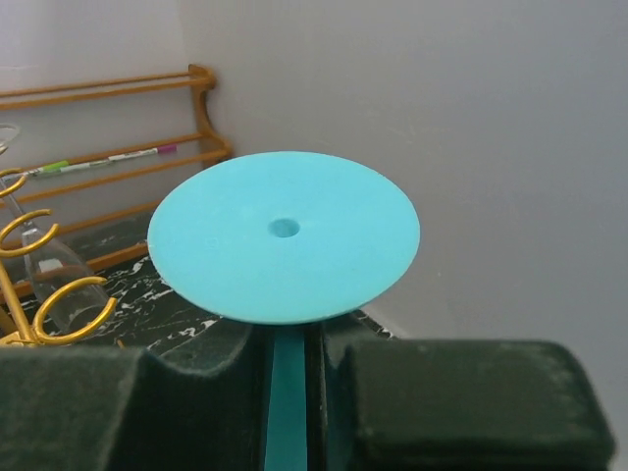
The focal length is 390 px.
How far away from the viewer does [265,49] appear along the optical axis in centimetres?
62.1

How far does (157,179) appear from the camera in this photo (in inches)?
33.11

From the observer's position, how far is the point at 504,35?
0.354m

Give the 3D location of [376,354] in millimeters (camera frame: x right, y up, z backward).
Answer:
(6, -11, -37)

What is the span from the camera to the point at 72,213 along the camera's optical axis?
2.498 feet

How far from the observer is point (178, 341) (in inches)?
22.55

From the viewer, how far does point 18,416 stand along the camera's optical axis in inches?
1.17

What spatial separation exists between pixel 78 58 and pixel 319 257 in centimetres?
80.6

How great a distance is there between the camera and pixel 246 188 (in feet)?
0.396

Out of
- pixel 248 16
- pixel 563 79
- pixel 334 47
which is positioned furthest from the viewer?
pixel 248 16

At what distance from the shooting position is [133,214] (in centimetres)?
84.9

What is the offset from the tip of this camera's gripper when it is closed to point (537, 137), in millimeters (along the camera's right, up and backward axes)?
(220, 113, -215)

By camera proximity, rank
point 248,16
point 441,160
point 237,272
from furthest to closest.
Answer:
point 248,16 > point 441,160 > point 237,272

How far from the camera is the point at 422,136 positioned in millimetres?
459

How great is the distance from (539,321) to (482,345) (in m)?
0.462

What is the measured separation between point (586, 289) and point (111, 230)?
82.5 cm

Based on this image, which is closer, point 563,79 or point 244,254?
point 244,254

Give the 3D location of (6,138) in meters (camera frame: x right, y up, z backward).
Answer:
(-0.245, 0.080, -0.303)

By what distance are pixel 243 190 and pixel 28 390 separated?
0.093 meters

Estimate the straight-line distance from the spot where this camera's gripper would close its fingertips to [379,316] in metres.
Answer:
0.489

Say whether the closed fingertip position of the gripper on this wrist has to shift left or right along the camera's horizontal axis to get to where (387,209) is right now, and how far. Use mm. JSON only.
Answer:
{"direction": "right", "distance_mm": 29}

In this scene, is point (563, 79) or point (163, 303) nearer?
point (563, 79)

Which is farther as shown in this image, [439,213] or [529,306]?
[439,213]

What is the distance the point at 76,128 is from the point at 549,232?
0.808m

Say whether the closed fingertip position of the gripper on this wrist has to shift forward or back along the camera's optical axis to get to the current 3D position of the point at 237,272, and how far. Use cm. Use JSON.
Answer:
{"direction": "back", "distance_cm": 5.4}

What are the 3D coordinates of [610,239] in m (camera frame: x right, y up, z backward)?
(0.269, -0.001, -0.346)
